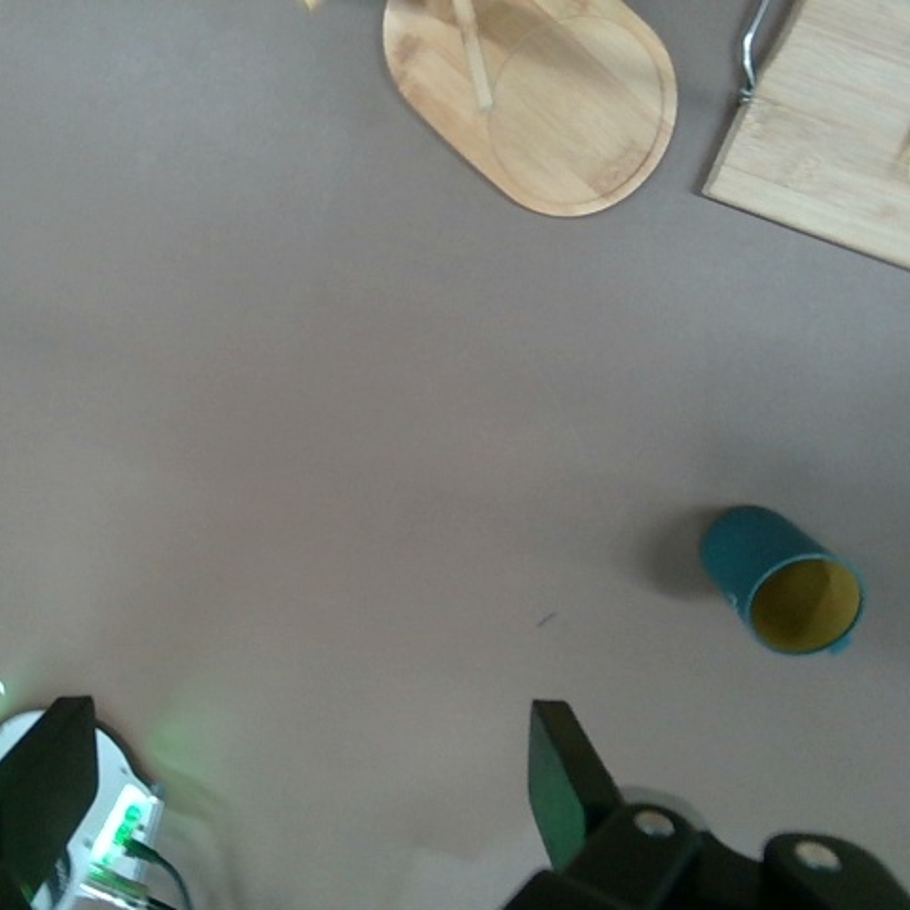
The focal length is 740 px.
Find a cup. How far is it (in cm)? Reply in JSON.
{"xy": [797, 596], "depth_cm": 56.2}
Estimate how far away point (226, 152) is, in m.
0.537
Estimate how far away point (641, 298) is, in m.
0.552
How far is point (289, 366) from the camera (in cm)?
58.5
